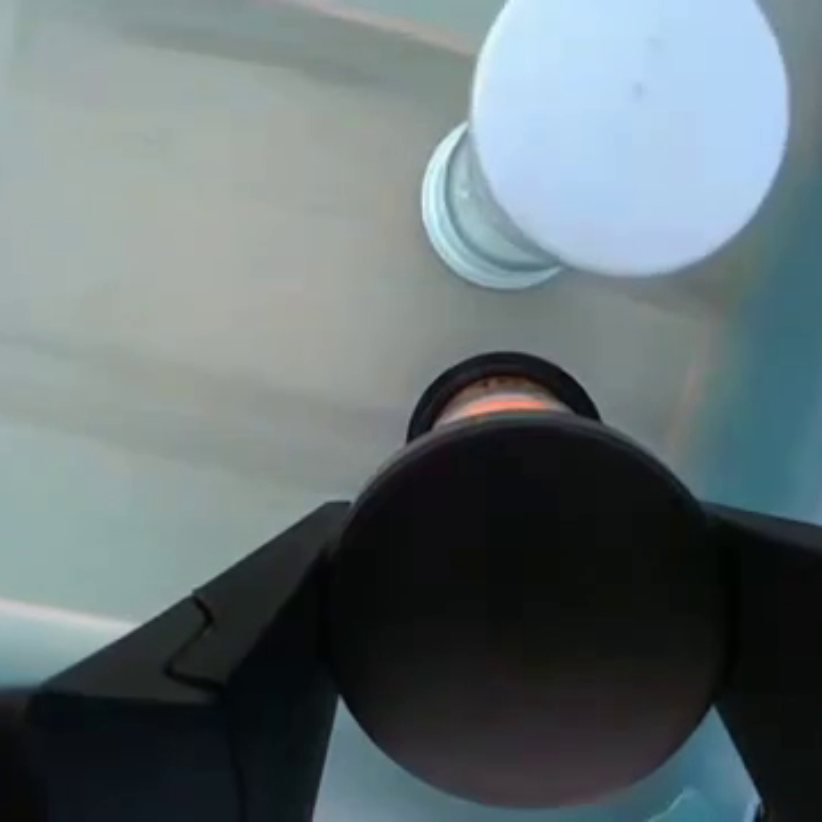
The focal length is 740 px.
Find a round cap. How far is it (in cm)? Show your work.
Position in the image: (629, 99)
Edges: (473, 138), (786, 138)
Apparent span = 786 - 473 = 313 px
Actual span ≈ 4.3 cm
Distance from the camera = focal length · actual span / apparent span = 740 · 4.3 / 313 = 10.2 cm
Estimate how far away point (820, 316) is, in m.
0.173
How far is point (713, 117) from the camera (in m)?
0.099
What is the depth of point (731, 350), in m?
0.206
